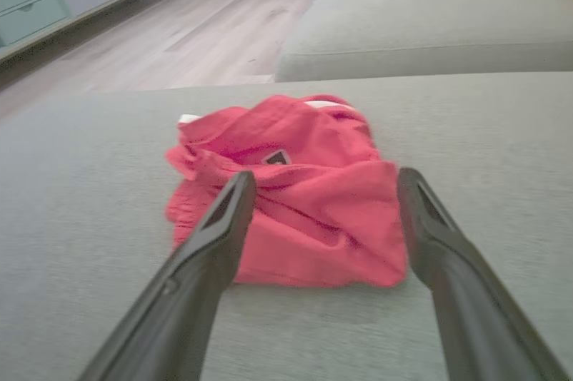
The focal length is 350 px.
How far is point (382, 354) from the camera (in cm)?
18.0
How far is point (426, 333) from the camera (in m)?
0.18
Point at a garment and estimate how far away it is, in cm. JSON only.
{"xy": [325, 233], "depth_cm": 21.0}
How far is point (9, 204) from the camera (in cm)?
33.9
